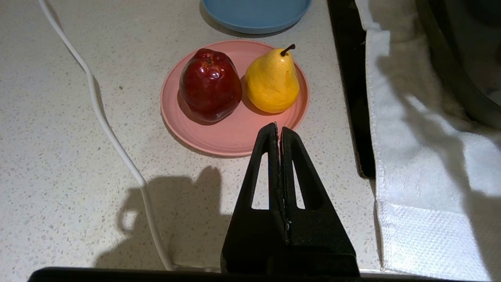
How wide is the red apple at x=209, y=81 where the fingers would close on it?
66 millimeters

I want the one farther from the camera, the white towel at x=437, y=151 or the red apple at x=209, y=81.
the white towel

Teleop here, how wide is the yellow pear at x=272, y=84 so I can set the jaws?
62 millimeters

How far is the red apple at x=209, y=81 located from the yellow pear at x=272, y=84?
71 millimeters

